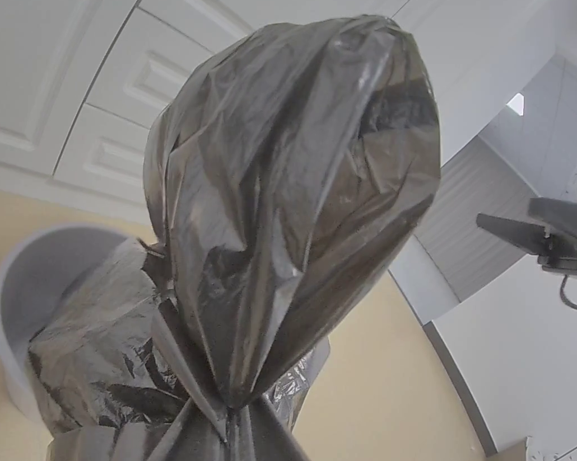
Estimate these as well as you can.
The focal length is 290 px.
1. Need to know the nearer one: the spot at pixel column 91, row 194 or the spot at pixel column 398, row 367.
The spot at pixel column 91, row 194, by the look of it.
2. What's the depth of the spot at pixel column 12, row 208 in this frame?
Maybe 41cm.
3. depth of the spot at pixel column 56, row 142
Approximately 41cm.
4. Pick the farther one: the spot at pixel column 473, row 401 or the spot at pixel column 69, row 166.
It would be the spot at pixel column 473, row 401.
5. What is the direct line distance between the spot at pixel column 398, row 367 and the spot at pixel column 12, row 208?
Just about 160cm.
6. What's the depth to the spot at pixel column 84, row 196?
53cm from the camera.
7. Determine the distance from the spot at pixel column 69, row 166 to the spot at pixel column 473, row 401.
Best guess: 256cm.
